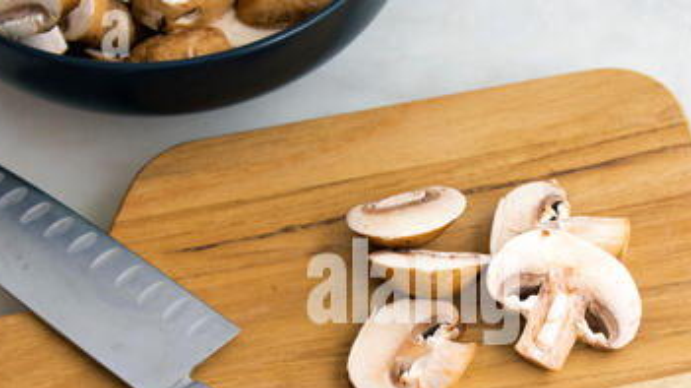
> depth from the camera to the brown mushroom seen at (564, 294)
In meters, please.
0.582 m.
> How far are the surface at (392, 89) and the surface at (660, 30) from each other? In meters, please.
0.111 m.
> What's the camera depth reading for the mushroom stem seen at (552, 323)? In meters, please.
0.577 m.
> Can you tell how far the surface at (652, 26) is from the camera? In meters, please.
0.722 m.
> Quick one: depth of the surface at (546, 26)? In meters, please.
0.720 m.
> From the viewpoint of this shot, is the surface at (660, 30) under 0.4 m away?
No.
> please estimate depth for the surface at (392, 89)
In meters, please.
0.700 m.
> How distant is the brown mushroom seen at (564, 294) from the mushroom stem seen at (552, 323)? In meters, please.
0.011 m.
